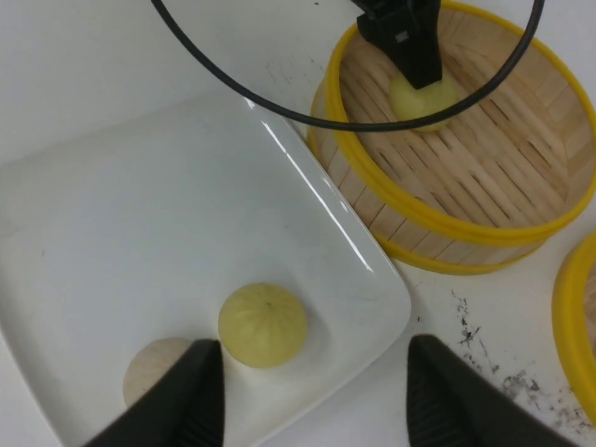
Question: Work out how far the spot at pixel column 270, row 188 is from the spot at pixel column 206, row 386. In cm, please. Number only.
Answer: 33

Question: What's the z-distance of the spot at pixel column 270, row 188 from the camera? In cm, please. Number only.
Answer: 42

Question: depth check: the spot at pixel column 206, row 386 vs the spot at pixel column 575, row 279, which is farther
Answer: spot at pixel column 575, row 279

